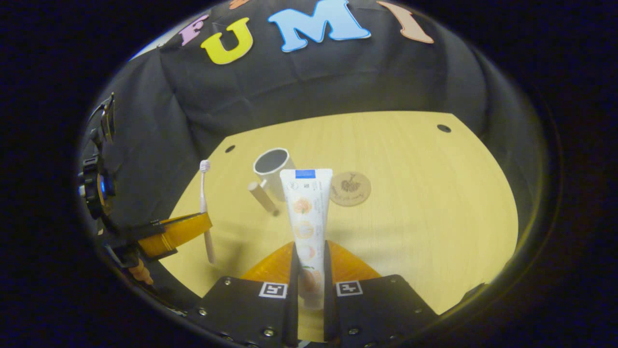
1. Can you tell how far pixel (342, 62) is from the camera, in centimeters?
I'd say 41.0 cm.
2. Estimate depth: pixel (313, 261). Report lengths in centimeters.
That's 11.5 cm.
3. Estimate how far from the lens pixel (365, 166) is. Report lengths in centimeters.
Roughly 35.1 cm.
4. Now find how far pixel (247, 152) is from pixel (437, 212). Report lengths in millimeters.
Just about 619 mm.
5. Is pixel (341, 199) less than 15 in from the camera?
Yes.
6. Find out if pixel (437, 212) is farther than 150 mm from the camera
Yes.
